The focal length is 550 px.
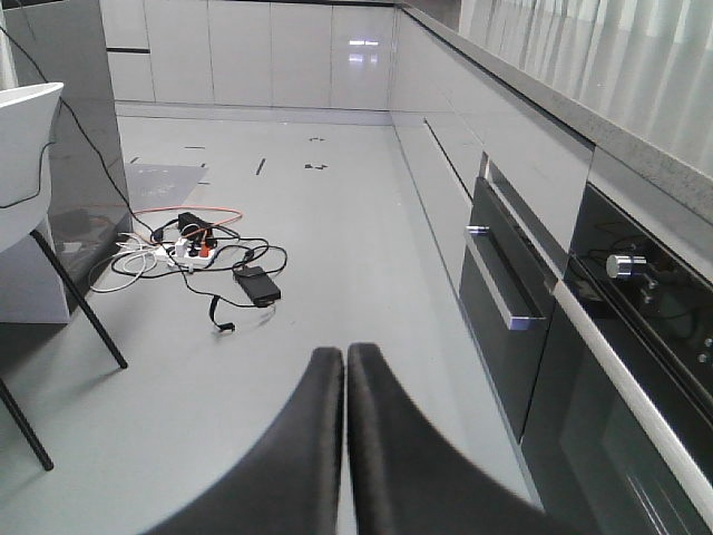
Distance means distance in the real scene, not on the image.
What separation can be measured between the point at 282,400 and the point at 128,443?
1.212 ft

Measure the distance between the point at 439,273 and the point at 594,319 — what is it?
1.245 metres

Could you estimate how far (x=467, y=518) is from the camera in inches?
2.36

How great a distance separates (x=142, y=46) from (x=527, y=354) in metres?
3.290

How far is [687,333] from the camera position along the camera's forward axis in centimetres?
60.7

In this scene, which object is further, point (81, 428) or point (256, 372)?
point (256, 372)

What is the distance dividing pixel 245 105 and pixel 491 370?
9.502ft

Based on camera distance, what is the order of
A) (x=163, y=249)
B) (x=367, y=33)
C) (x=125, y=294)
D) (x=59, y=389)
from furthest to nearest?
(x=367, y=33)
(x=163, y=249)
(x=125, y=294)
(x=59, y=389)

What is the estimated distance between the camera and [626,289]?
0.730 metres

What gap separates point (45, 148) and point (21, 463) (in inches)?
27.13

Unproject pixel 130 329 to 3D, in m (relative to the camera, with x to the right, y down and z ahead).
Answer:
(-0.638, 0.258, 1.669)

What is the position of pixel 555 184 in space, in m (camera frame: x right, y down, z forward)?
(0.370, -0.104, 0.963)

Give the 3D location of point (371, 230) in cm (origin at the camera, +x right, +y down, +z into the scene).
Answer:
(12.3, -5.9, 234.3)

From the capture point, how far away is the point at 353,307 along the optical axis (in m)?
1.813

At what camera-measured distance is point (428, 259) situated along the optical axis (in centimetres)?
213.0

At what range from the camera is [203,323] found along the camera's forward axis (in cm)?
170.5

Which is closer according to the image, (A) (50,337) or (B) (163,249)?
(A) (50,337)

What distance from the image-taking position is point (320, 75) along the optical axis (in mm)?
3671

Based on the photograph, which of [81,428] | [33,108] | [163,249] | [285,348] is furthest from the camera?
[163,249]

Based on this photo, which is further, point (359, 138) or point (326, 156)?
point (359, 138)

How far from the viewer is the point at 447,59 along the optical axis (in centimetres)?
189.6

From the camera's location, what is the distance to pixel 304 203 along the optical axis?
258.4 cm

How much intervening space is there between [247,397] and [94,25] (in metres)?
1.285
